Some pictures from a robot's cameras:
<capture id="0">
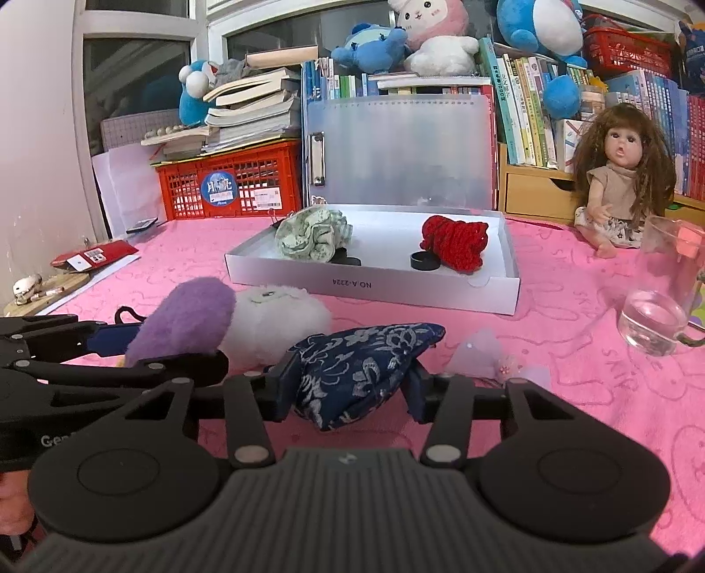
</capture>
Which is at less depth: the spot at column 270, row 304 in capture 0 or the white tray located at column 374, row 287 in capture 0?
spot at column 270, row 304 in capture 0

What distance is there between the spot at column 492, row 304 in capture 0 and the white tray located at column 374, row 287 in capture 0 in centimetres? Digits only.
10.5

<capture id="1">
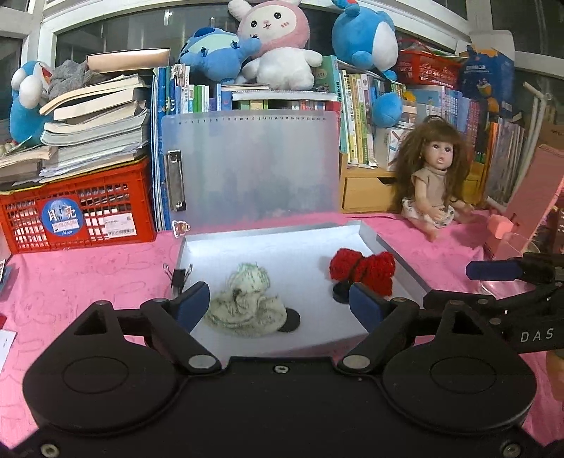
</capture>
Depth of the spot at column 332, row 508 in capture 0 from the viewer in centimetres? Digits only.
4.3

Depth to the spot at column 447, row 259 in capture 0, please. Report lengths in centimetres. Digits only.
33.4

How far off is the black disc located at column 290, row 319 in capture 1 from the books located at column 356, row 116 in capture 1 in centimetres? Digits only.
46.5

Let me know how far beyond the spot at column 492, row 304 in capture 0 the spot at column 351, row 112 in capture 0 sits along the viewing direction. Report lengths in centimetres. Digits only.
26.2

